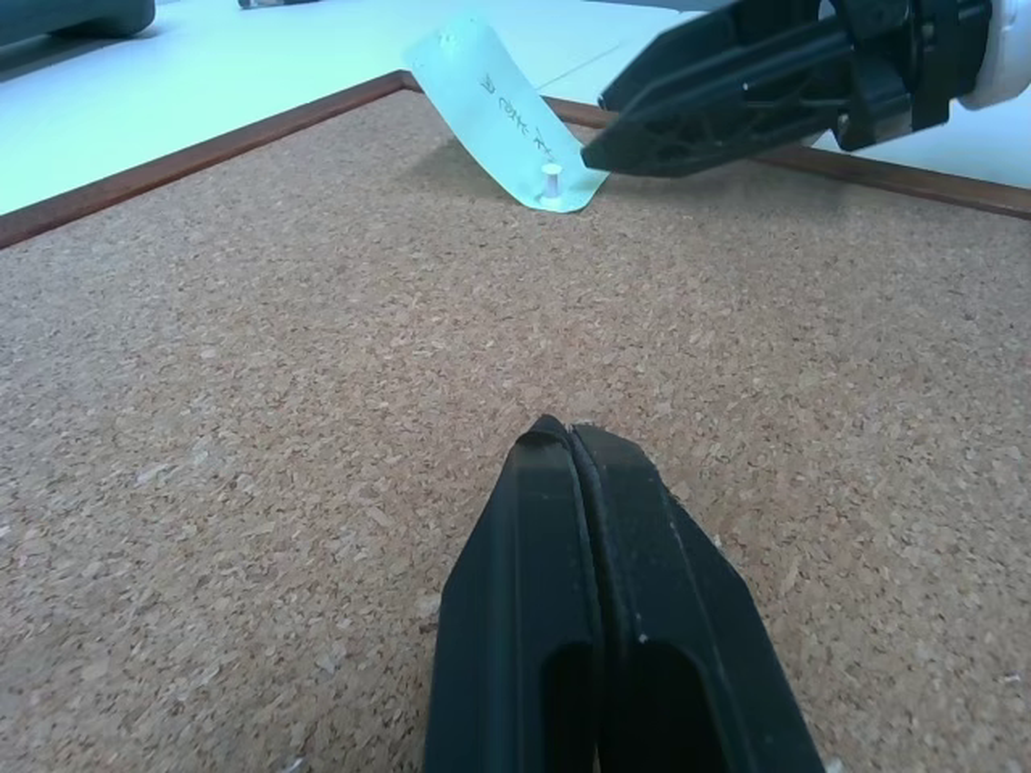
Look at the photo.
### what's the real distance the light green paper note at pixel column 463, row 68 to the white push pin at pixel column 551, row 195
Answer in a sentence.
Taking depth into account, the light green paper note at pixel column 463, row 68 and the white push pin at pixel column 551, row 195 are 49 mm apart.

